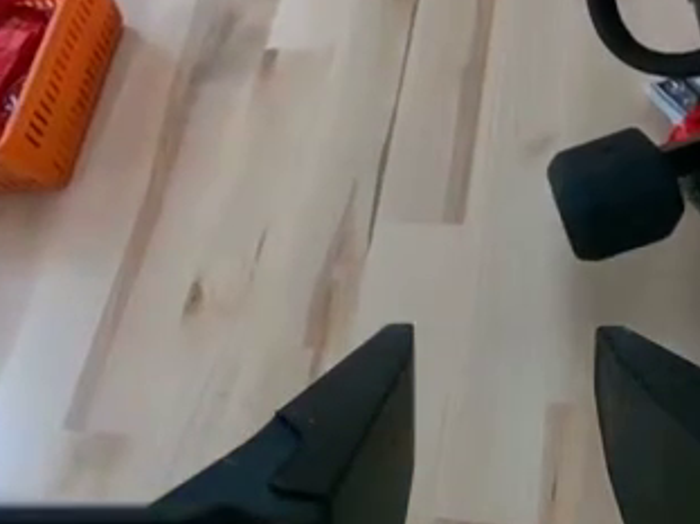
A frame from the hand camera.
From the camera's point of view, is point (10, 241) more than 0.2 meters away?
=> Yep
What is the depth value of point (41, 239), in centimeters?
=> Close to 41.4 centimeters.
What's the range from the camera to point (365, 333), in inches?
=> 12.9 inches, roughly.
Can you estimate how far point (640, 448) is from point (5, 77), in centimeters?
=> Roughly 41.8 centimeters.
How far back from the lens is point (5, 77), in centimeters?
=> Somewhere near 41.7 centimeters.
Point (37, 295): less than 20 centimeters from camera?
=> Nope
